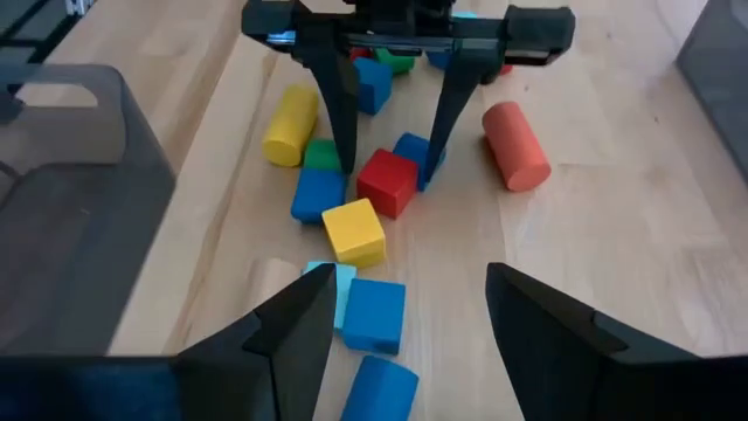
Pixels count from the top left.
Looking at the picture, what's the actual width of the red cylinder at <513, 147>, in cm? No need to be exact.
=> approximately 3 cm
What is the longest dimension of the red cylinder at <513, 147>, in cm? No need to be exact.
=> approximately 7 cm
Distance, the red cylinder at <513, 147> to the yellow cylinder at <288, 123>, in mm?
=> approximately 157 mm
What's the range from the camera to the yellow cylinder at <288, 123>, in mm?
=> approximately 270 mm
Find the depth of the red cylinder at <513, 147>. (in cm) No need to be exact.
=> approximately 25 cm
